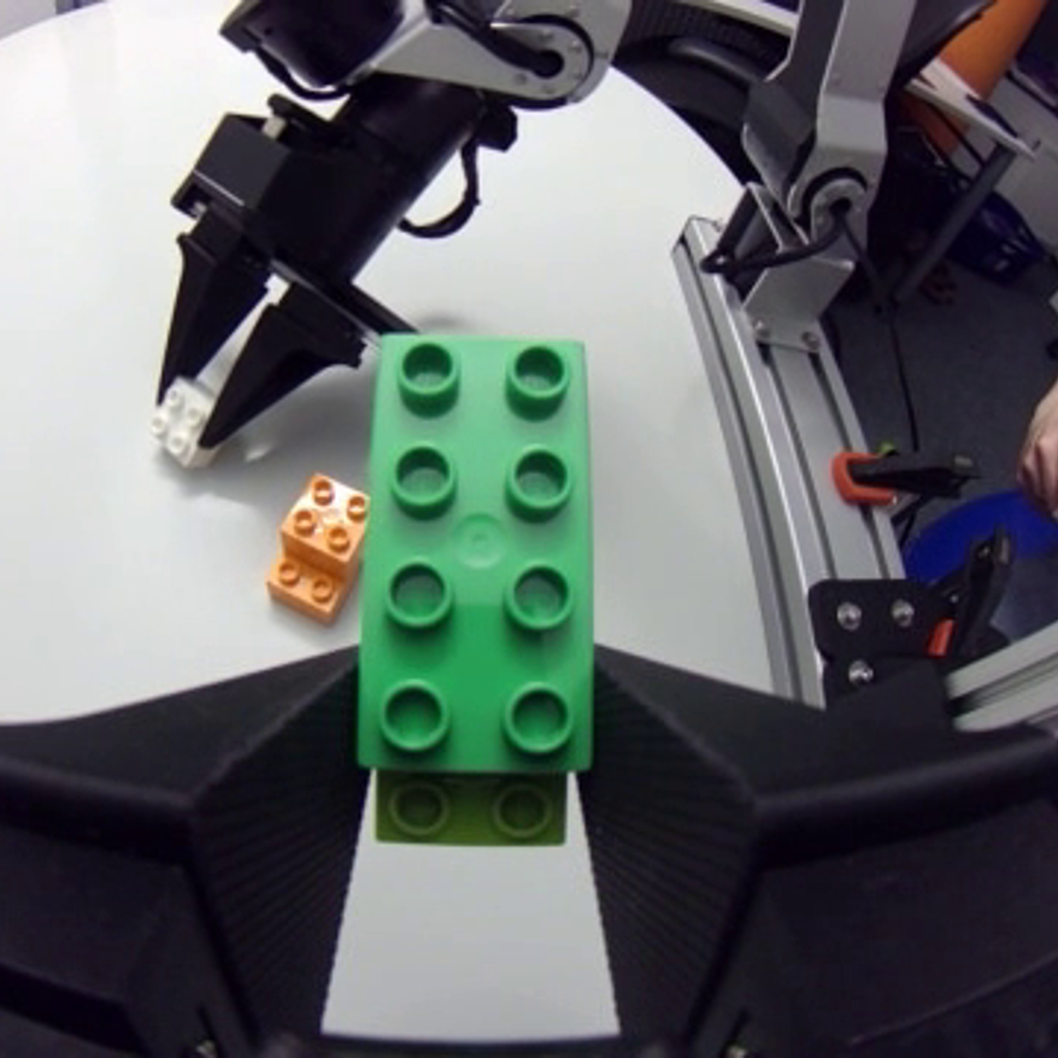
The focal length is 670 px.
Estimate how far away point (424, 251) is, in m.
0.41
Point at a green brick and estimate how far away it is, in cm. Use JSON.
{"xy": [477, 556], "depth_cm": 9.2}
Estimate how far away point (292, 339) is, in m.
0.26
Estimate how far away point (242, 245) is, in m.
0.27
